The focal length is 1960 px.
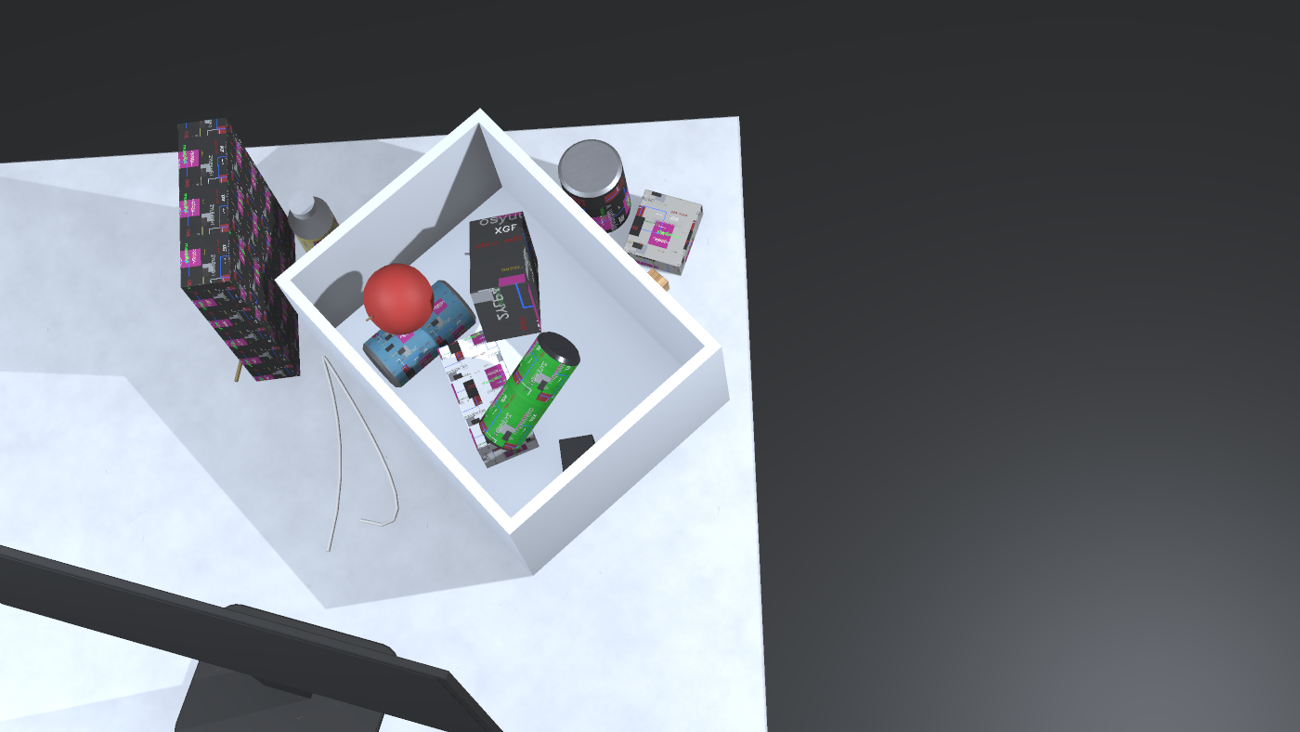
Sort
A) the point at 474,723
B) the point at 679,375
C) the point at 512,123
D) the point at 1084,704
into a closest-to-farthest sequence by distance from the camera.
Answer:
the point at 474,723, the point at 679,375, the point at 1084,704, the point at 512,123

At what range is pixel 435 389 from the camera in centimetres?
227.0

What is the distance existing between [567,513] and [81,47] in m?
1.564

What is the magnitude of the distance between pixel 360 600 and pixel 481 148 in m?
0.531

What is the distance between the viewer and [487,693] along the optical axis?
214.3cm

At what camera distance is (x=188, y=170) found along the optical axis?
6.814 feet

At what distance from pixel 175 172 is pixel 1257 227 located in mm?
1588

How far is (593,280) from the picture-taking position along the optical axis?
7.549 feet

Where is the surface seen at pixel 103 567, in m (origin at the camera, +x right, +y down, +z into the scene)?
(-0.623, 0.229, 2.233)

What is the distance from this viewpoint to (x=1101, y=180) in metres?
2.988

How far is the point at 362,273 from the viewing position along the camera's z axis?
2.259 metres

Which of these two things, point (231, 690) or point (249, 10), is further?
point (249, 10)

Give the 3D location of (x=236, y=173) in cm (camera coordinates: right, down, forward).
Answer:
(-44.6, -20.8, 211.1)

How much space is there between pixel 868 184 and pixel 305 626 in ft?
4.090

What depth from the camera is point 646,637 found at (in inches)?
84.59

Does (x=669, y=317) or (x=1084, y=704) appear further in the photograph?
(x=1084, y=704)

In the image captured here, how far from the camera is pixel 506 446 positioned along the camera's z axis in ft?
6.970
